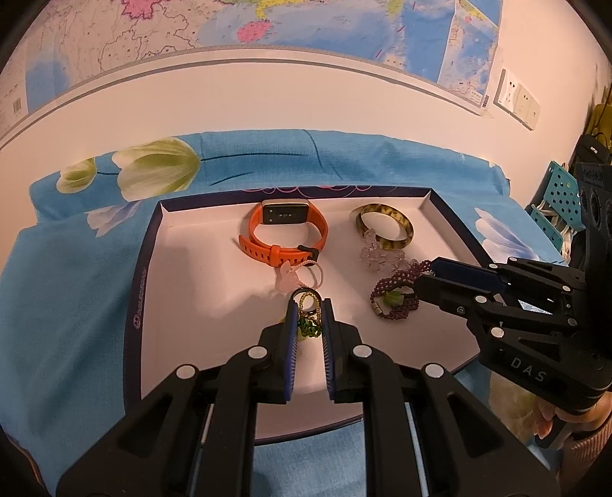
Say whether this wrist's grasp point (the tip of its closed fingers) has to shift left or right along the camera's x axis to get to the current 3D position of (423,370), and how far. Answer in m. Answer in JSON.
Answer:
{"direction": "right", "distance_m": 0.040}

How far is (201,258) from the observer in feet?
0.57

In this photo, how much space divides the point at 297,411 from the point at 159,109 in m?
0.33

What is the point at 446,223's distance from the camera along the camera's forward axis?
0.771 feet

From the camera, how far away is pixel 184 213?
0.19 metres

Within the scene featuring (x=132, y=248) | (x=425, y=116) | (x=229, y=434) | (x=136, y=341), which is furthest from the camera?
(x=425, y=116)

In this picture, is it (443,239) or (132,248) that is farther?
(443,239)

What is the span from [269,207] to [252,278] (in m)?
0.06

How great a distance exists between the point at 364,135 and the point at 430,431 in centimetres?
34.0

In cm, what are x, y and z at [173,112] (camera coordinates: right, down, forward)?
(-16.1, -16.3, 21.6)

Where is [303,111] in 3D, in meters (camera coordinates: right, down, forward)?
(-0.005, -0.174, 0.266)

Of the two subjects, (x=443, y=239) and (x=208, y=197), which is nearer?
(x=208, y=197)

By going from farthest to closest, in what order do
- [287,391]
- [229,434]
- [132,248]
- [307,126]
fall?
[307,126] → [132,248] → [287,391] → [229,434]

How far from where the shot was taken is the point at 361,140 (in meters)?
0.30

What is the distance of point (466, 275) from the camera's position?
0.442 feet

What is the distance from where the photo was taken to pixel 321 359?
13.7cm

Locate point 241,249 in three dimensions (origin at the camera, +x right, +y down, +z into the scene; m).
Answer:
(-0.054, 0.002, 0.186)

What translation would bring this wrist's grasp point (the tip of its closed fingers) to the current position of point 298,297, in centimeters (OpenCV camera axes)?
(-0.6, 0.1, 3.2)

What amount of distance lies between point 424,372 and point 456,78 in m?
0.43

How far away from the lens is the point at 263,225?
0.21 metres

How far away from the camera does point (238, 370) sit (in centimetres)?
6.8

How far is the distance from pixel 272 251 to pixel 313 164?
169 mm

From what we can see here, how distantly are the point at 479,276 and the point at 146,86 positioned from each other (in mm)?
373

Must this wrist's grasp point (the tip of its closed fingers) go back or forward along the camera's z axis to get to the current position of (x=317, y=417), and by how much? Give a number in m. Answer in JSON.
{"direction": "back", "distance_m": 0.020}

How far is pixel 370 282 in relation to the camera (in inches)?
7.18

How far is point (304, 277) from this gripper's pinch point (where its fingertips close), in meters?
0.05
